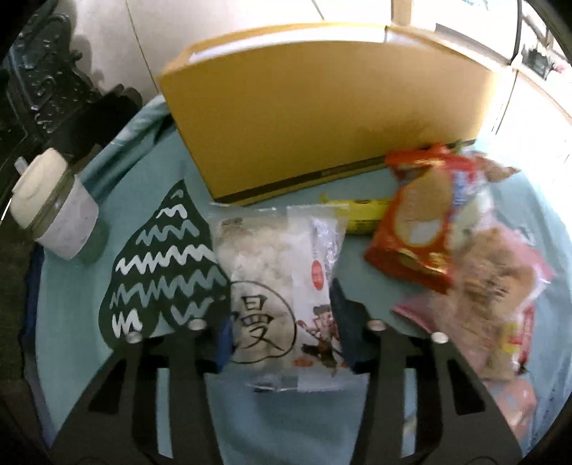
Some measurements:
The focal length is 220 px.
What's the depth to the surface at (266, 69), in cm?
around 9.3 cm
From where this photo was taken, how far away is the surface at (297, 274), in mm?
around 97 mm
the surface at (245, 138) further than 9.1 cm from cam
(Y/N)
Y
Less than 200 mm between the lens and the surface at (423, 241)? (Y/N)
Y
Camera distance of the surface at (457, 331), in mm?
around 90 mm
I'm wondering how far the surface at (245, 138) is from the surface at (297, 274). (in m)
around 0.088 m
